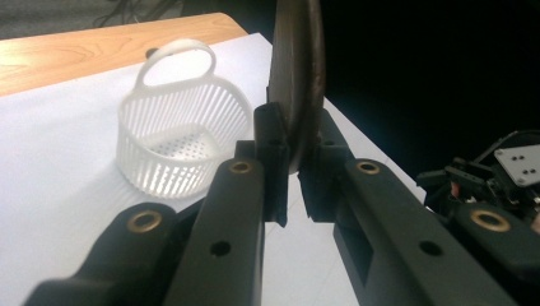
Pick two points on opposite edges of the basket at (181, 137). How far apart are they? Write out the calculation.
True size ~ 14.5 cm
Edge pixels: (130, 180), (214, 75)
Size in pixels = sqrt((214 - 130)**2 + (180 - 75)**2) = 134 px
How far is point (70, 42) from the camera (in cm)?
38.2
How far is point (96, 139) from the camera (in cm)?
30.5
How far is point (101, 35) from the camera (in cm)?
41.6
